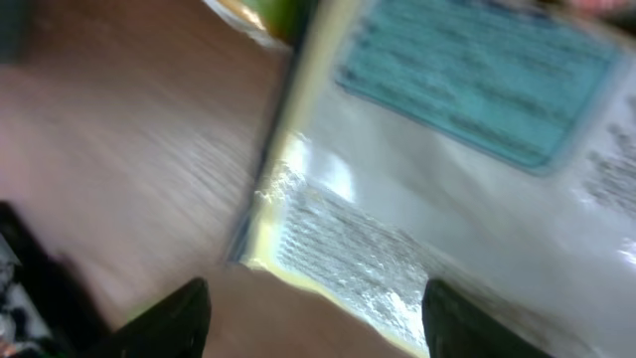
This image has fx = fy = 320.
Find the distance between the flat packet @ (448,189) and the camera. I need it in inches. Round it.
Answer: 5
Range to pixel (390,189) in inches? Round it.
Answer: 6
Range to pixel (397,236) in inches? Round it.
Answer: 6
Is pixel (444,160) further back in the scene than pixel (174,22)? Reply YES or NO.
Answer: NO
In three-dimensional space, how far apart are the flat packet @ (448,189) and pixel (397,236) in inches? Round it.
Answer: 1
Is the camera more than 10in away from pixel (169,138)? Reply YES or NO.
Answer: NO
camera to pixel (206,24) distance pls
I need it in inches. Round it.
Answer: 7
